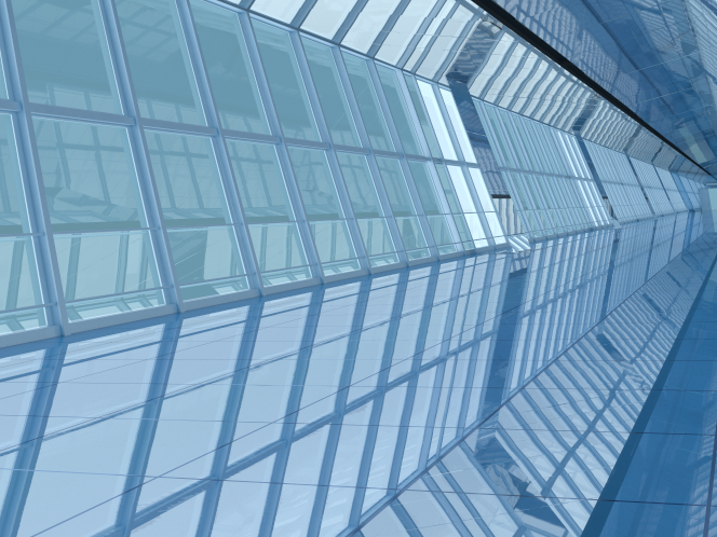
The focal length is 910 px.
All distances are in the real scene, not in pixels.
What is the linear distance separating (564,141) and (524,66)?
75.5 feet

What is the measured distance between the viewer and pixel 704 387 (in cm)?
517

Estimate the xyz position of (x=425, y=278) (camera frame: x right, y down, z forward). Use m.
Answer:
(1.03, 0.12, 14.90)

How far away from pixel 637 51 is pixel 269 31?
25170mm

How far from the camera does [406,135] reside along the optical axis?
131ft

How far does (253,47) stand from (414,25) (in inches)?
111

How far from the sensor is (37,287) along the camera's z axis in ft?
146

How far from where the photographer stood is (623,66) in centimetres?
1894

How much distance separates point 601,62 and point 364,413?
14416 millimetres

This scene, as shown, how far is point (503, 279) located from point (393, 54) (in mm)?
7347

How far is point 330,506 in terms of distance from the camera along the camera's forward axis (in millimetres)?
3533

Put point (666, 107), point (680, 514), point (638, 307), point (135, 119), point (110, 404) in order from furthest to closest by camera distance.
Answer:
1. point (666, 107)
2. point (135, 119)
3. point (638, 307)
4. point (110, 404)
5. point (680, 514)

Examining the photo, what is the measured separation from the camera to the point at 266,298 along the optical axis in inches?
503

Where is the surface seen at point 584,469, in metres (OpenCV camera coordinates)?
(0.83, 0.68, 3.79)

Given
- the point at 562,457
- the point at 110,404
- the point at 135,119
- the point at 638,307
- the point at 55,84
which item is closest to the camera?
the point at 562,457

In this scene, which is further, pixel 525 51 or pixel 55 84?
pixel 55 84

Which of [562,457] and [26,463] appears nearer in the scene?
[562,457]

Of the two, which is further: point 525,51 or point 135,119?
point 525,51

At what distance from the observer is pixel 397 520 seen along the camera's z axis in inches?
132

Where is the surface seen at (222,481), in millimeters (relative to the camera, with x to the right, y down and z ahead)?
(-504, 740, 3930)

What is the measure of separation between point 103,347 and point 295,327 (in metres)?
1.72

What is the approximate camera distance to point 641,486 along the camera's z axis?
11.6 ft

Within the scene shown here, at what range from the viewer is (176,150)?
40.2m
